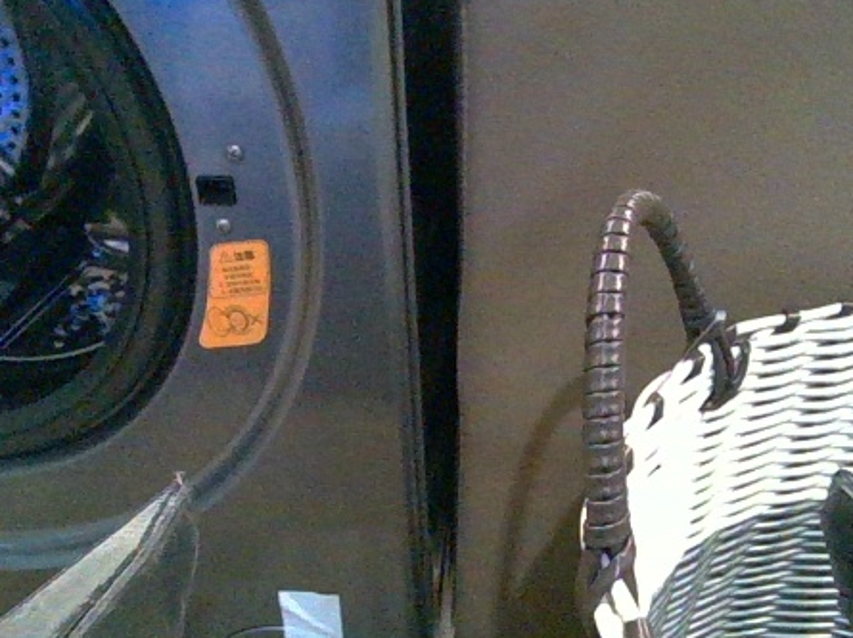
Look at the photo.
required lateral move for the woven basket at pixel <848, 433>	Right
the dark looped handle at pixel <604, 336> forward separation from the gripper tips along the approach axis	3.9 inches
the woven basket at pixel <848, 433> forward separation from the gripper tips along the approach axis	8.7 inches
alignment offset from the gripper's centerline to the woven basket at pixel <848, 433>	Right: 7.8 inches, down: 6.4 inches
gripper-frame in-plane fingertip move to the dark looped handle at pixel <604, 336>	Right: 1.5 inches, down: 1.3 inches
